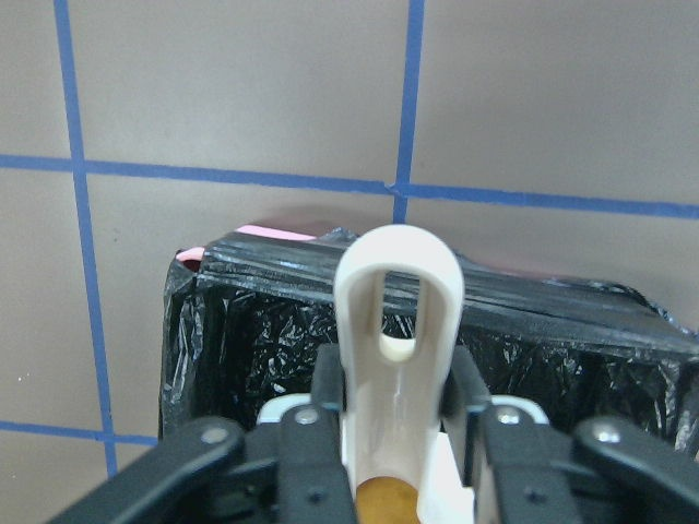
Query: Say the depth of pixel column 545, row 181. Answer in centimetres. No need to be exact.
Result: 35
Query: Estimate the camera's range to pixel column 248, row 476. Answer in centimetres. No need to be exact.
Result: 10
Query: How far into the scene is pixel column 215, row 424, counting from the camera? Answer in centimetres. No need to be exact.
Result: 10
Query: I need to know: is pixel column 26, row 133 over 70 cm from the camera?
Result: No.
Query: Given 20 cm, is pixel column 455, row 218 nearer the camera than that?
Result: No.
